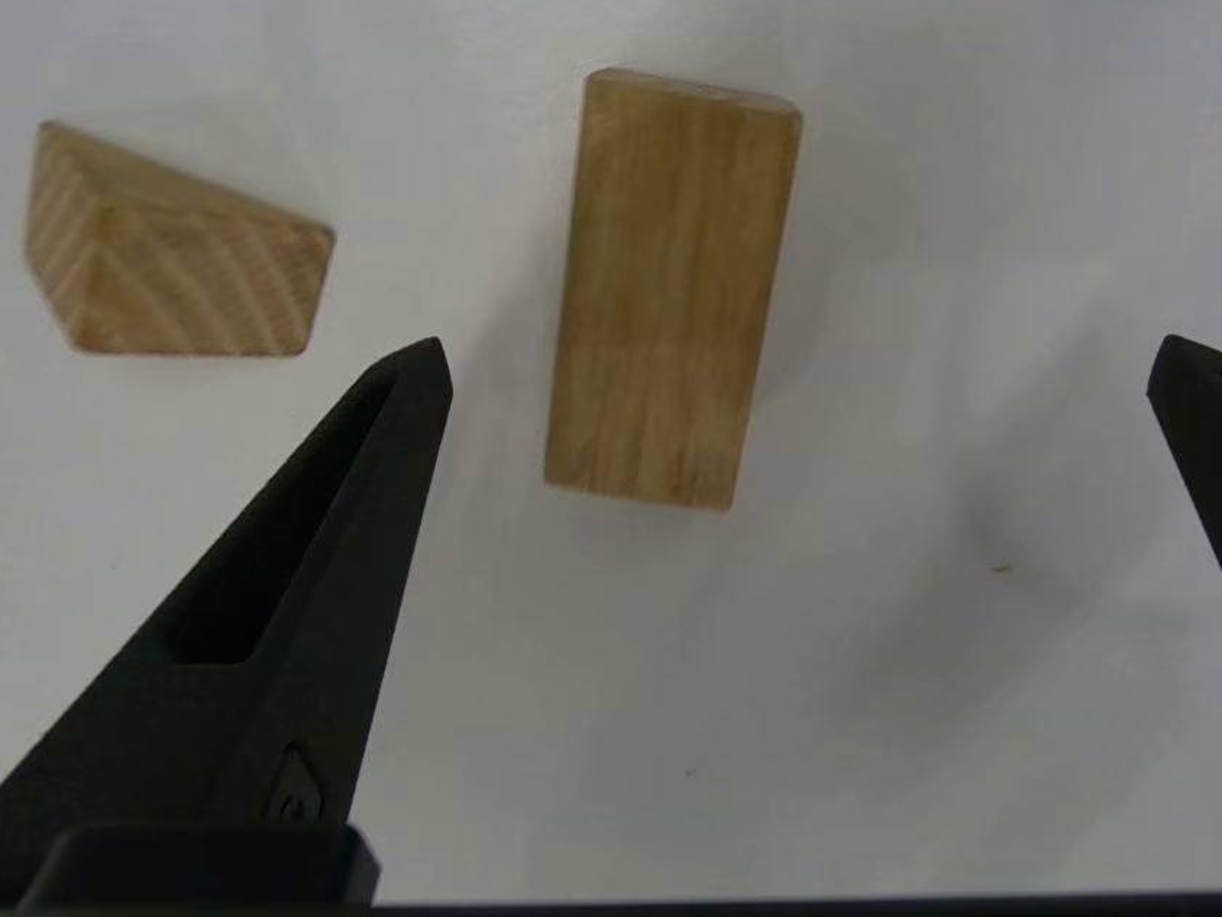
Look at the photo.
What's the physical length of the arched building block located at (x=673, y=289) in cm? Digits only.
Answer: 6.0
Any idea how far the triangular building block located at (x=167, y=244) is from the arched building block located at (x=673, y=289) in cm? Digits only.
Answer: 7.7
Does a 7 centimetres opening suffice to grasp the arched building block located at (x=673, y=289) across its width?
Answer: Yes
In this picture, how far from the camera is the triangular building block located at (x=167, y=244) in cm? Digits only.
Answer: 13.8
